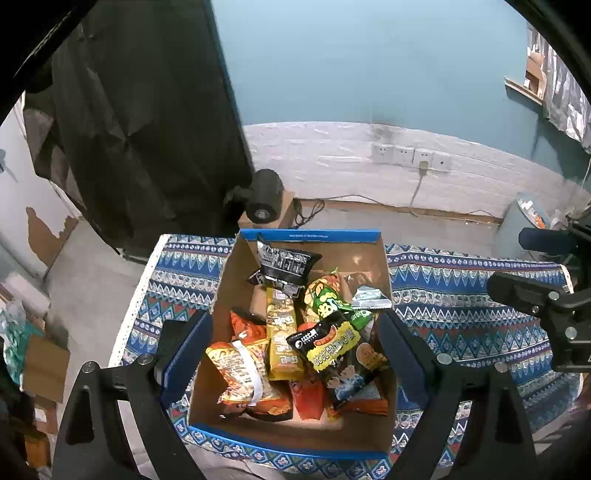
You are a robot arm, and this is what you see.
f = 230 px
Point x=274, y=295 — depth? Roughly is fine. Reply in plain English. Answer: Point x=274, y=295 has a depth from the camera of 13 inches.
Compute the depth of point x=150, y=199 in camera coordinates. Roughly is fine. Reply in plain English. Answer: Point x=150, y=199 sits 19 inches from the camera.
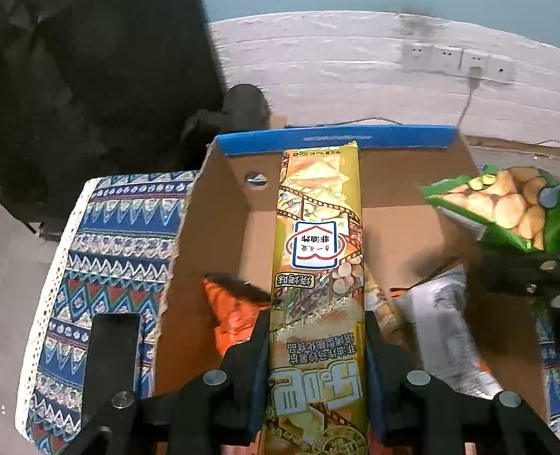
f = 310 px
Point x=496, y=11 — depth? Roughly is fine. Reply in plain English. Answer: Point x=496, y=11 has a depth from the camera of 19 inches.
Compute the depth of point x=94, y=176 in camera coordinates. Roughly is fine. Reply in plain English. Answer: Point x=94, y=176 sits 19 inches from the camera.
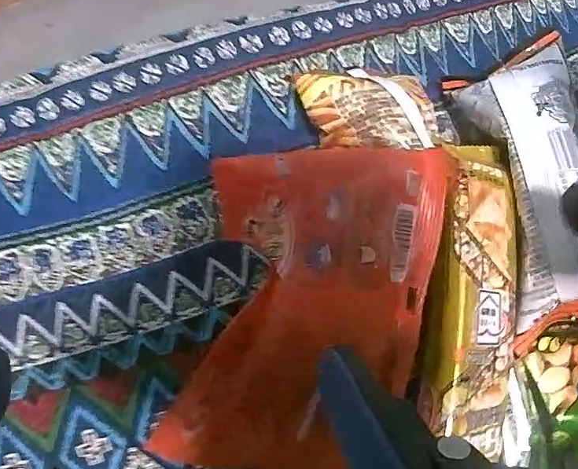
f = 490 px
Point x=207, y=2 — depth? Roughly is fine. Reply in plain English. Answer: Point x=207, y=2 has a depth from the camera of 29 inches.
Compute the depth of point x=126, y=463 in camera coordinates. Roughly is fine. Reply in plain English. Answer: Point x=126, y=463 sits 7 inches from the camera.
